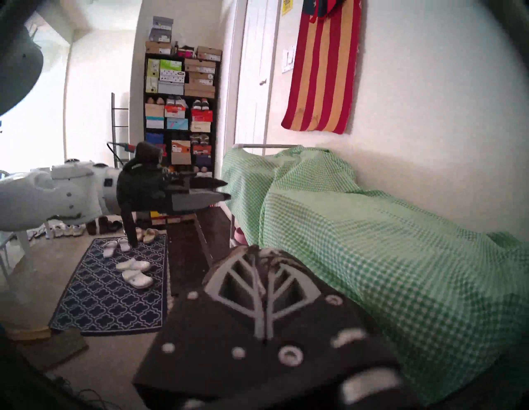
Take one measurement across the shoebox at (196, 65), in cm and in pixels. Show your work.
True span ≈ 30.1 cm
Opposite edges: (184, 64), (215, 67)
Span in pixels = √((215 - 184)² + (67 - 64)²) = 31 px
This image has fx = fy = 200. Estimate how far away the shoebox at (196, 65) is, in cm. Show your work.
Depth = focal length · true span / span in pixels = 200 · 30.1 / 31 = 194.2 cm
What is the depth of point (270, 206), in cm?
35.0
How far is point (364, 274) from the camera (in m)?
0.17
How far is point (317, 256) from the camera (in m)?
0.23
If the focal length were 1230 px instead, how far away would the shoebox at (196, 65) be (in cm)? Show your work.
Depth = focal length · true span / span in pixels = 1230 · 30.1 / 31 = 1194.3 cm
